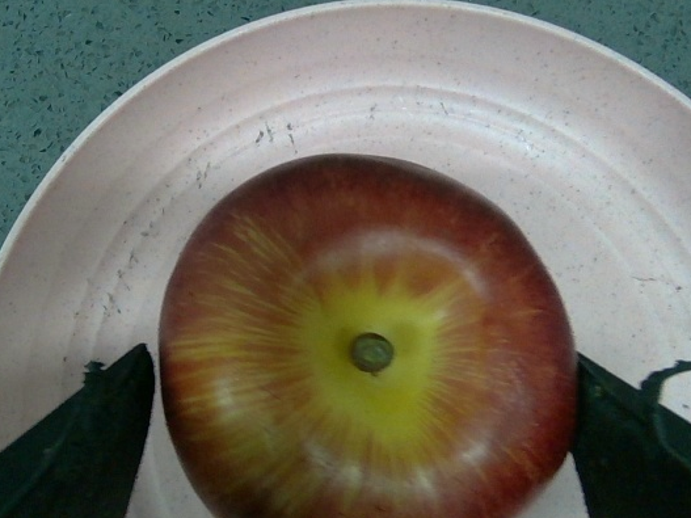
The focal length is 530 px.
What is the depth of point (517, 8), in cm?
18.7
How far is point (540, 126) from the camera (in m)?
0.16
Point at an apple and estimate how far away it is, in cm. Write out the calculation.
Location: (367, 353)
Edges: (161, 365), (574, 365)
Size in pixels = 574 - 161 = 413 px
Physical size: about 6.6 cm
Distance from the camera = focal length * physical size / size in pixels = 530 * 6.6 / 413 = 8.5 cm
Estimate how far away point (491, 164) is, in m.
0.16
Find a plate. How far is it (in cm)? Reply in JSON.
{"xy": [599, 158], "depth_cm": 15.5}
